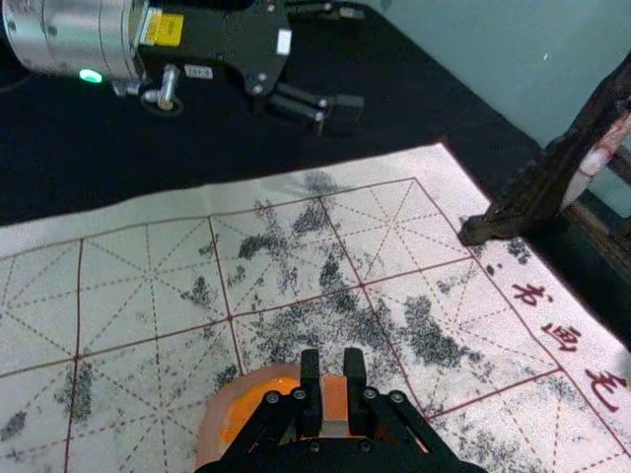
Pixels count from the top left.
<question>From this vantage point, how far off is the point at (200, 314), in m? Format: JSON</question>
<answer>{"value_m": 0.268}</answer>
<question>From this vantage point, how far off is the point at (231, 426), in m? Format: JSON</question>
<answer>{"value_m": 0.211}</answer>
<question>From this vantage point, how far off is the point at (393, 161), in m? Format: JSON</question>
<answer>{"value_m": 0.388}</answer>
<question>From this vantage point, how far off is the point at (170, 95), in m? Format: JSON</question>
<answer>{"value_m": 0.245}</answer>
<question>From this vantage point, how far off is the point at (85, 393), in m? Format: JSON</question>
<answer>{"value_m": 0.230}</answer>
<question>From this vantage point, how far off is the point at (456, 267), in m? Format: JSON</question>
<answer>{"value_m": 0.303}</answer>
